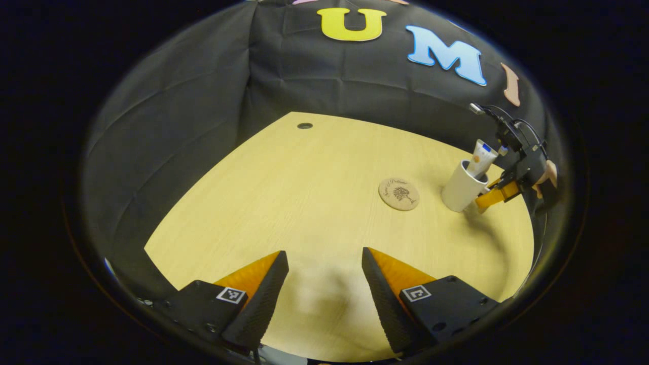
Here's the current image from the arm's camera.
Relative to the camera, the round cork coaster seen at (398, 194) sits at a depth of 32.5 cm.
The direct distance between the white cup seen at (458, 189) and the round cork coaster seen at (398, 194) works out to 14.4 cm.
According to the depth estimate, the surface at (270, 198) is 31.2 cm from the camera.
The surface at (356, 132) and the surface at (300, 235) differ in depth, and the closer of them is the surface at (300, 235).
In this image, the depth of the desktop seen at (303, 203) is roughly 30.8 cm.
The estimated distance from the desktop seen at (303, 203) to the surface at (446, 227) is 31.1 cm.
